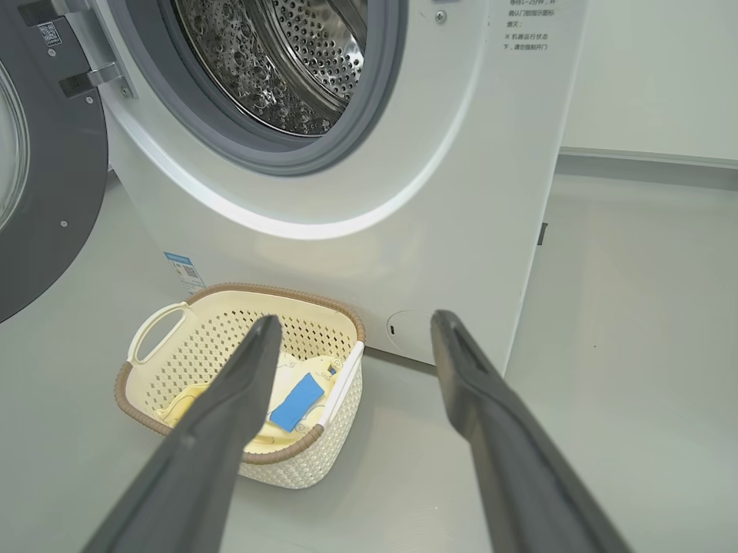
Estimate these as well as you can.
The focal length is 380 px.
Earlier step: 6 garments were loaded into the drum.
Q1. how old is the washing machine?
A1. Can't tell from the photo.

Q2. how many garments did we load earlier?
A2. 6 garments were loaded into the drum.

Q3. how far apart the spot at x=99, y=126 and the grey gasket near x=235, y=146
A3. 160 millimetres

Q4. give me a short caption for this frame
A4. Gripper over a basket by an open washer

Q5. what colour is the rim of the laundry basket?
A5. The rim is mostly brown.

Q6. Could you work out the distance between the spot at x=638, y=223 and the spot at x=664, y=38?
A6. 334 millimetres

